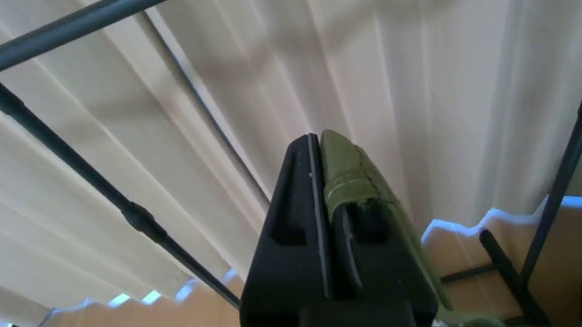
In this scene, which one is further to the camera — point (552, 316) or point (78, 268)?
point (78, 268)

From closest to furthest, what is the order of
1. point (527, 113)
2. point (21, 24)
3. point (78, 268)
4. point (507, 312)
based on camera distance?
point (21, 24) < point (527, 113) < point (507, 312) < point (78, 268)

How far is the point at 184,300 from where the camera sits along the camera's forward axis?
1.353 meters

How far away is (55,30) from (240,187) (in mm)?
608

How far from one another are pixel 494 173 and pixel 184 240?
3.199 ft

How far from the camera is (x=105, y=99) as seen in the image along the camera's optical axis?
65.7 cm

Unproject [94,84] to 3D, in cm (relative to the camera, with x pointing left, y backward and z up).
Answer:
(38.1, -63.4, 15.4)

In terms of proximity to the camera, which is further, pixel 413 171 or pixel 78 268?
pixel 78 268

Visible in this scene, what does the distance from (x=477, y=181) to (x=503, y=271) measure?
0.324m

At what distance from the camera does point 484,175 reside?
35.80 inches

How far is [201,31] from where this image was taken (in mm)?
575

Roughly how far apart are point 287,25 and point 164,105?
329mm

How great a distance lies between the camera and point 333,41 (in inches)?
25.38

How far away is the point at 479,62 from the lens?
2.159 ft

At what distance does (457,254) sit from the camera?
1101 millimetres

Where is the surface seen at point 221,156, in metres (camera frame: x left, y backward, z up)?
(0.165, -0.782, 0.018)

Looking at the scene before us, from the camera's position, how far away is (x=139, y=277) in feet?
3.999

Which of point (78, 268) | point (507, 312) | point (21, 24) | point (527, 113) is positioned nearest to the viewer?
point (21, 24)

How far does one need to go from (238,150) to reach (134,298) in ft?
3.438

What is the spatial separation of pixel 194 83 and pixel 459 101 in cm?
58.2

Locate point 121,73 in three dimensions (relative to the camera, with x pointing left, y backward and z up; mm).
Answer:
(341, -656, 182)

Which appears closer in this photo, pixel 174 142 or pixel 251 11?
pixel 251 11

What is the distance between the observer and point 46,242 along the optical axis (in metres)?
1.052
